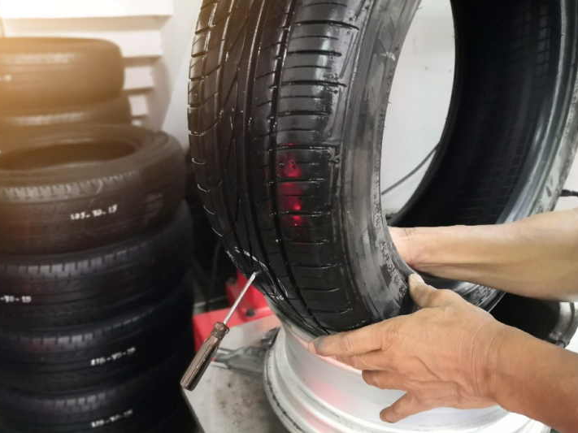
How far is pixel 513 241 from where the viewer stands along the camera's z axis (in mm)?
714

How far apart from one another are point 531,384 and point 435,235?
315mm

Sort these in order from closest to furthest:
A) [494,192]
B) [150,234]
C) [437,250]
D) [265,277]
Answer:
[265,277] → [437,250] → [494,192] → [150,234]

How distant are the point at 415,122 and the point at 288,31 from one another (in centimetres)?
91

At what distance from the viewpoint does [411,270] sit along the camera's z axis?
61 centimetres

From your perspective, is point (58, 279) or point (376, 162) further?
point (58, 279)

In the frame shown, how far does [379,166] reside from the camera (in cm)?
48

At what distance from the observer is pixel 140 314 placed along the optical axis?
105 cm

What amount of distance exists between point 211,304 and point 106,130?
71 cm

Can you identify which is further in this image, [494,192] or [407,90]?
[407,90]

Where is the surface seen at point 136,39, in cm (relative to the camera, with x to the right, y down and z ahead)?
(-59, -68, 180)

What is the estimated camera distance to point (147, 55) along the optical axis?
1.84 m

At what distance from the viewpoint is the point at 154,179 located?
3.34 feet

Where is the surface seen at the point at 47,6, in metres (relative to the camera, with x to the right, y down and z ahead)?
(-0.82, -0.71, 1.59)

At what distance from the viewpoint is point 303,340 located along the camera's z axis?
62 cm

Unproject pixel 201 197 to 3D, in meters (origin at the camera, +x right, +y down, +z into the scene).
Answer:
(-0.10, -0.02, 0.55)

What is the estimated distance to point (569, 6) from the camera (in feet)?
2.38

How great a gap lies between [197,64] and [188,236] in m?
0.73

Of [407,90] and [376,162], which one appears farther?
[407,90]

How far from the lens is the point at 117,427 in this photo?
1.08m

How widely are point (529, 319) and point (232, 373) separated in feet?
1.63

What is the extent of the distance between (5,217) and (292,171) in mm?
729

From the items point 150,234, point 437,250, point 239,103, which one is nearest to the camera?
point 239,103
